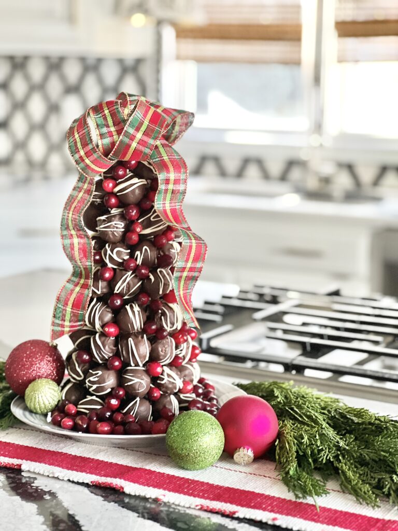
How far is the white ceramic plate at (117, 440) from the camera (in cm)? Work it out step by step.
Endpoints: (13, 414), (245, 392)
Physical span: about 23.8 cm
Apparent span = sqrt((245 - 13)^2 + (414 - 392)^2) = 233 px
Focal length: about 780 px
Depth = focal length * physical span / apparent span = 780 * 23.8 / 233 = 79.7 cm
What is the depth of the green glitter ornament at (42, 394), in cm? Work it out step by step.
Endpoints: (24, 396), (61, 396)
Physical span: about 4.0 cm
Apparent span = 61 - 24 = 37 px
Depth = focal length * physical span / apparent span = 780 * 4.0 / 37 = 84.3 cm
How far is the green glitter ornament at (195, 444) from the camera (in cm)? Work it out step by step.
Endpoints: (195, 410), (195, 471)
Physical span: about 5.7 cm
Apparent span = 471 - 410 = 61 px
Depth = focal length * physical span / apparent span = 780 * 5.7 / 61 = 72.9 cm
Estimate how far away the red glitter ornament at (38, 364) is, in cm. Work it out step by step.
Endpoints: (4, 367), (64, 367)
Physical span: about 6.7 cm
Apparent span = 64 - 4 = 60 px
Depth = focal length * physical span / apparent span = 780 * 6.7 / 60 = 87.1 cm
